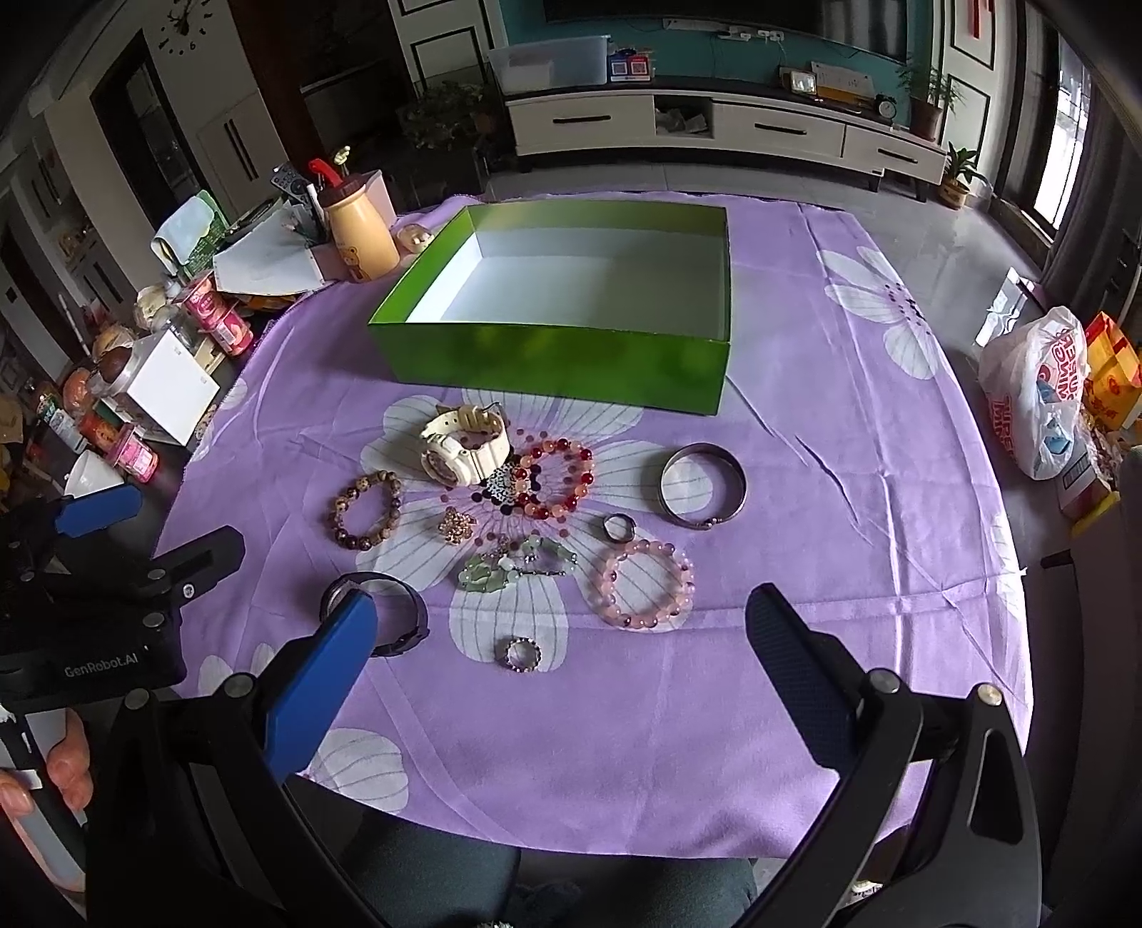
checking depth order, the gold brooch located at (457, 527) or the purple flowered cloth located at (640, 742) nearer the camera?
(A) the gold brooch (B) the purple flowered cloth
(B) the purple flowered cloth
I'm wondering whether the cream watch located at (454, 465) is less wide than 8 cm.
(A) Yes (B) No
(A) Yes
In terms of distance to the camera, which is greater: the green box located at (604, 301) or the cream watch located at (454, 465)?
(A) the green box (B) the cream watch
(A) the green box
